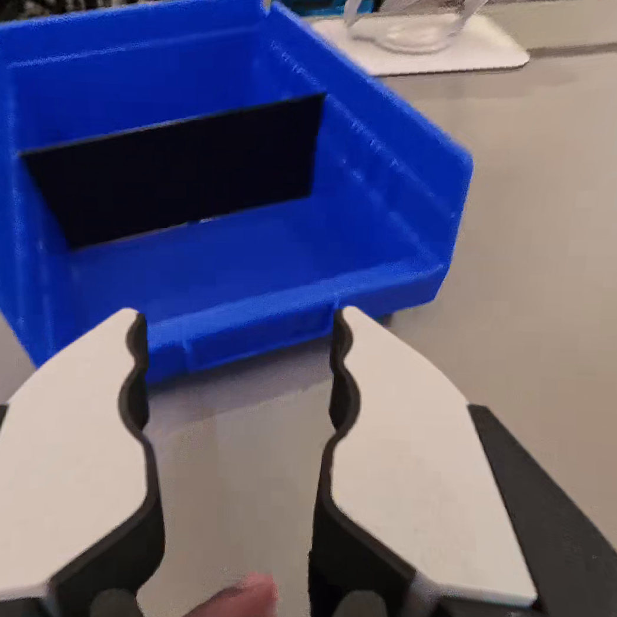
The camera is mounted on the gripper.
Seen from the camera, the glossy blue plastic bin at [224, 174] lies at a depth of 33.3 cm.
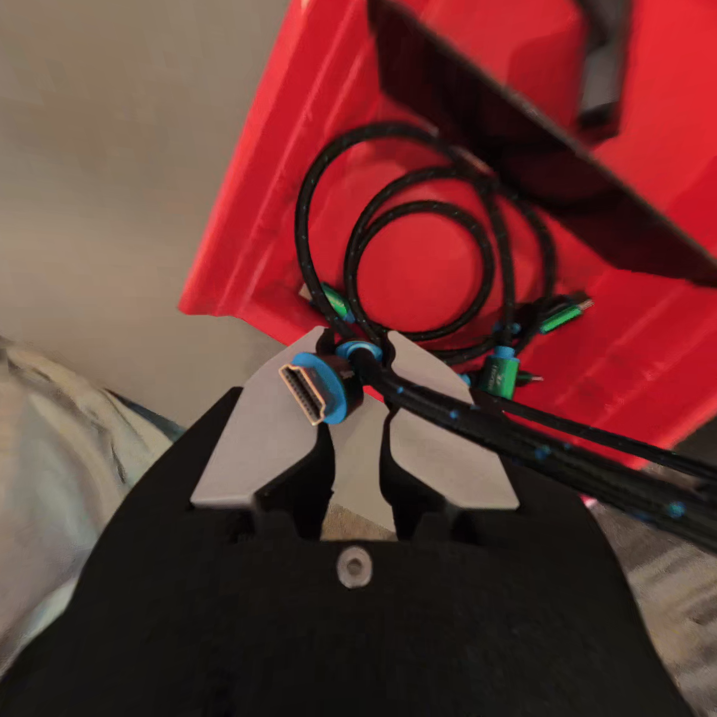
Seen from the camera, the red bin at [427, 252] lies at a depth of 20.5 cm.
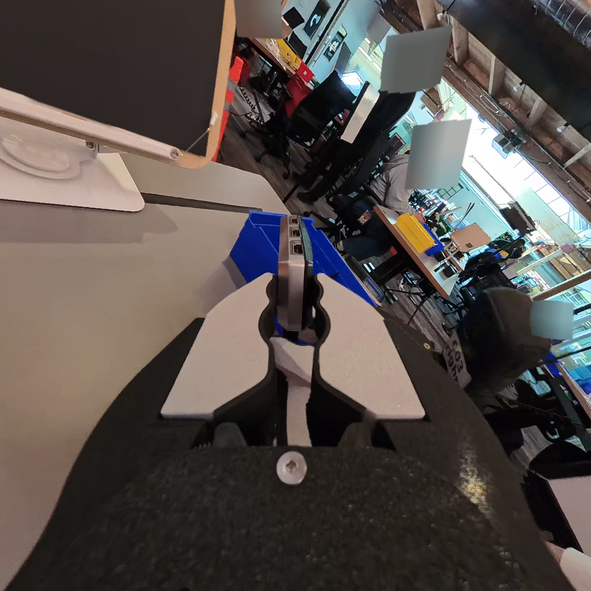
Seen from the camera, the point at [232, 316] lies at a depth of 9.5 cm.
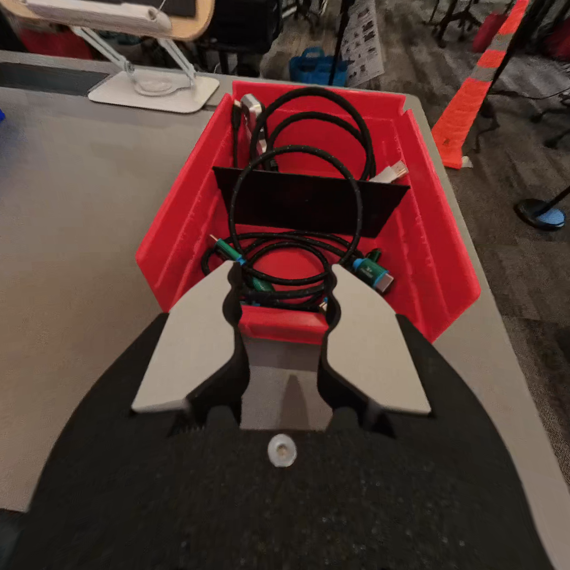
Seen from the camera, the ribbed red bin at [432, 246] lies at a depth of 19.3 cm.
